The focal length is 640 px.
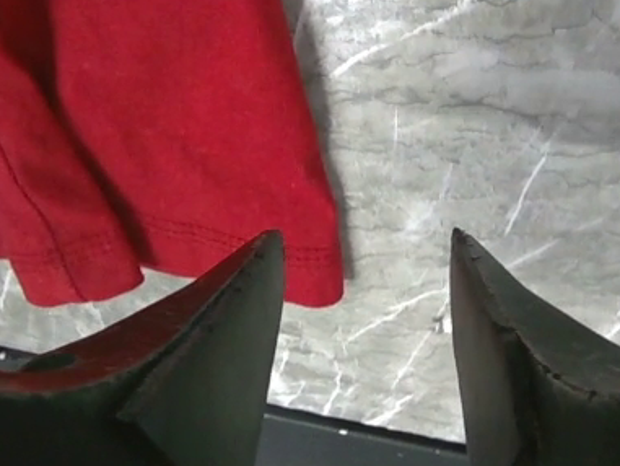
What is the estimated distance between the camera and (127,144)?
0.21 m

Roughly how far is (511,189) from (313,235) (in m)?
0.07

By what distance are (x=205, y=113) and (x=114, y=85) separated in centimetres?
2.8

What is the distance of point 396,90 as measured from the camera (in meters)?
0.17

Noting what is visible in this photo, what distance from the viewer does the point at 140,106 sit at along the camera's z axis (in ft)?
0.65

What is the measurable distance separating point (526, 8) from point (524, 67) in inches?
0.62

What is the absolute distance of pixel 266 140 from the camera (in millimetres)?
190

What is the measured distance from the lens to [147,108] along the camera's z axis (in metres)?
0.20

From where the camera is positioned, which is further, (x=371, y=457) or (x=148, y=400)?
(x=371, y=457)

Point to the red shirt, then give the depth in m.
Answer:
(33,26), 0.185 m

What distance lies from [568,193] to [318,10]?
87 millimetres

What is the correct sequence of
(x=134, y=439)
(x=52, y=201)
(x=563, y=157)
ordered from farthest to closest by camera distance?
(x=52, y=201), (x=563, y=157), (x=134, y=439)

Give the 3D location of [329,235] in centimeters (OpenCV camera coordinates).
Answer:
(0.7, 0.1, 20.9)

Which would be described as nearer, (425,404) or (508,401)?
(508,401)

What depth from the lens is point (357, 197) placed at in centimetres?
20.4

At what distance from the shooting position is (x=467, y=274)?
0.379 feet

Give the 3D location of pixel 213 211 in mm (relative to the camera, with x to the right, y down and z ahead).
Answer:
(-31, -8, 218)

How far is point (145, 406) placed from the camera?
0.236ft
